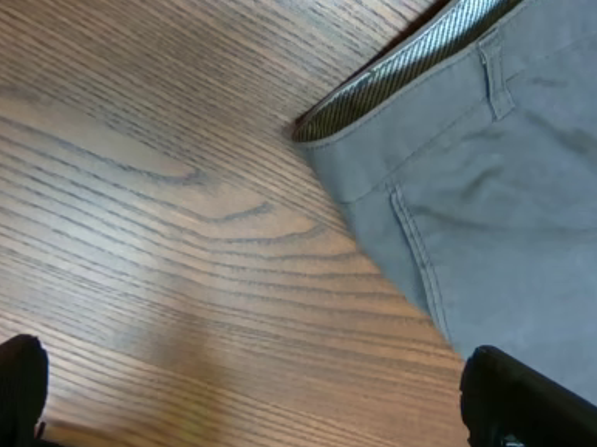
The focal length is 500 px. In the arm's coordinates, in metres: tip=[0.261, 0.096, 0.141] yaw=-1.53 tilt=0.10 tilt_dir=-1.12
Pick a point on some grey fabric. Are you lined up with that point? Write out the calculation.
Grey fabric: pixel (537, 183)
Going straight down, the gripper lands at: (226, 127)
Gap right in the image: about 0.161 m
Gap up in the image: about -0.033 m
Image right, in the arm's axes = (cos(yaw), sin(yaw)) = (cos(-1.53), sin(-1.53)) = (0.041, -0.999)
Image up, in the arm's axes = (-sin(yaw), cos(yaw)) = (0.999, 0.041)
Move = gap right * image right + gap up * image up = 0.161 * (0.041, -0.999) + (-0.033) * (0.999, 0.041) = (-0.026, -0.162) m
Target = tip + move = (0.261, 0.096) + (-0.026, -0.162) = (0.235, -0.066) m
Length of the move = sqrt((-0.026)^2 + (-0.162)^2) = 0.164 m
Lined up (within 0.02 m)? 0.164 >= 0.02, so no
